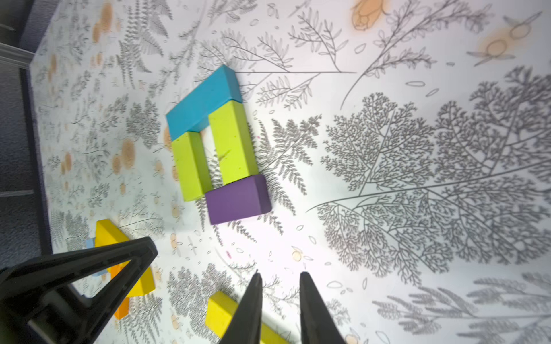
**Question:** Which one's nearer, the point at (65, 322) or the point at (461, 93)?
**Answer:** Looks like the point at (461, 93).

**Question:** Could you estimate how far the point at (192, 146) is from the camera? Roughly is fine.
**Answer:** 18 cm.

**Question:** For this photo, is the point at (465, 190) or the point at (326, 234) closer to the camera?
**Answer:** The point at (465, 190) is closer to the camera.

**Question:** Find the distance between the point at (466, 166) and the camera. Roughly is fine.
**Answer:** Estimated at 10 cm.

